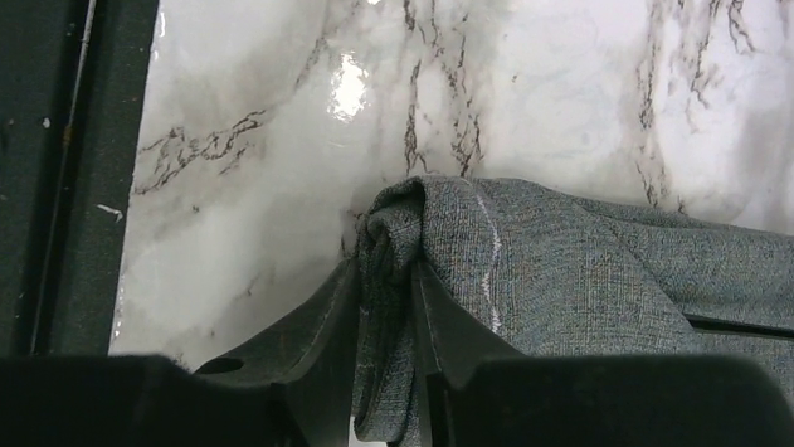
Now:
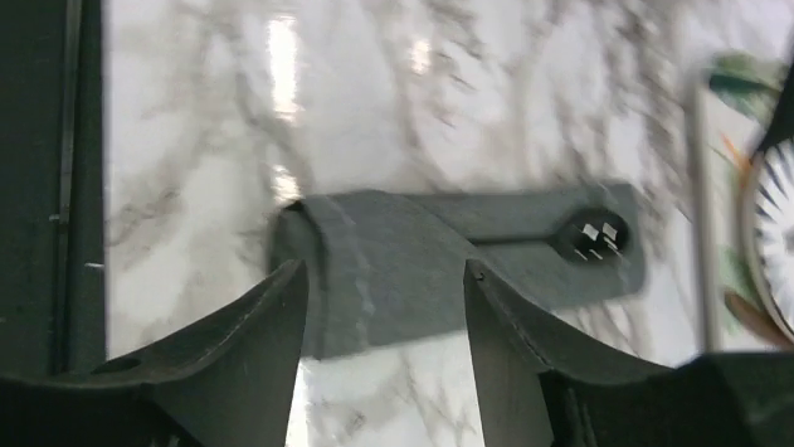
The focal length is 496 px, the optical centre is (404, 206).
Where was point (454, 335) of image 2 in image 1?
hidden
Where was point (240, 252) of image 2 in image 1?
[344, 243]
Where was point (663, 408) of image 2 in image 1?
on the gripper
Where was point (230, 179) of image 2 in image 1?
[355, 118]
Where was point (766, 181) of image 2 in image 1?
out of view
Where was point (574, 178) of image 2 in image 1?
out of view
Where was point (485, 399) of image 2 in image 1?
on the gripper
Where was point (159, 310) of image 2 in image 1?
[197, 312]
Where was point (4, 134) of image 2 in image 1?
out of view
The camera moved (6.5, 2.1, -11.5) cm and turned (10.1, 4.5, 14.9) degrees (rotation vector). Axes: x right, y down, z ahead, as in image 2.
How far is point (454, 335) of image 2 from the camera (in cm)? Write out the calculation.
Match in image 1: hidden, so can't triangulate
Depth by eye: about 31.4 cm
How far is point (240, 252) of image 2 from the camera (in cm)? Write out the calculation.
Match in image 1: (344, 243)
Lens distortion: small
Without the rotation = (344, 243) rotated by (-10.1, -4.5, -14.9) degrees = (326, 353)
Disparity in y = 353 - 252 = 101 px
Pixels from centre = 353 - 206 = 147 px
Depth = (focal length * move down - pixels from centre * move ahead) / disparity = (496 * 2.1 - 147 * (-11.5)) / 101 = (1041.6 - (-1690.5)) / 101 = 2732.1 / 101 = 27.1 cm
